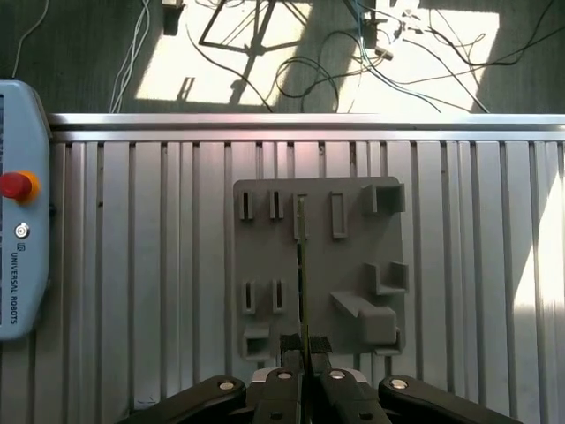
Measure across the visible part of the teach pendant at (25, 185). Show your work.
True size ≈ 28.3 cm
Opposite edges: (25, 83), (25, 334)
Apparent size = 334 - 83 = 251 px
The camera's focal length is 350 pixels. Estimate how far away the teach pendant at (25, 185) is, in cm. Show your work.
Depth = focal length × true size / apparent size = 350 × 28.3 / 251 = 39.5 cm
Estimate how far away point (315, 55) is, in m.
1.32
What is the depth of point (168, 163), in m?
0.43
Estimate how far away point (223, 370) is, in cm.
42.3
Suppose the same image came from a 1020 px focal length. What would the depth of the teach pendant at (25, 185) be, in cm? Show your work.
Depth = focal length × true size / apparent size = 1020 × 28.3 / 251 = 115.0 cm
